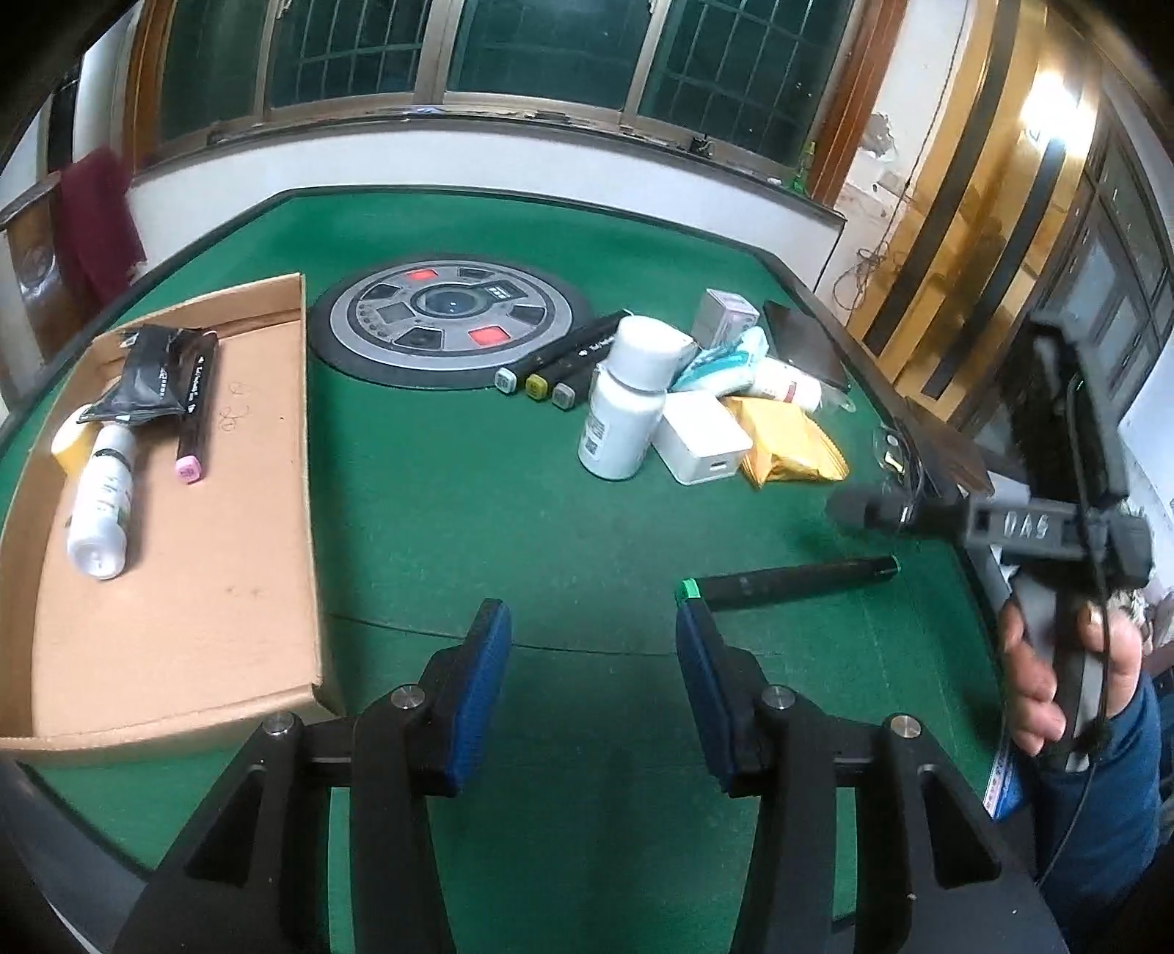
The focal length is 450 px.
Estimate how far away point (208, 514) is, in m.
0.15
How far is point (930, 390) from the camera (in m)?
1.18
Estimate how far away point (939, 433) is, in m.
1.10
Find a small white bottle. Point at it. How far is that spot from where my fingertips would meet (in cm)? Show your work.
Where the fingertips would meet: at (589, 616), depth ≈ 13.1 cm
Small white bottle: at (642, 365), depth ≈ 17.8 cm
Ahead = object depth - fingertip depth = 17.8 - 13.1 = 4.7 cm
Right of the fingertips ≈ 2.2 cm
Down from the fingertips ≈ -8.9 cm
Distance = sqrt(ahead^2 + right^2 + down^2) = sqrt(4.7^2 + 2.2^2 + (-8.9)^2) = 10.3 cm
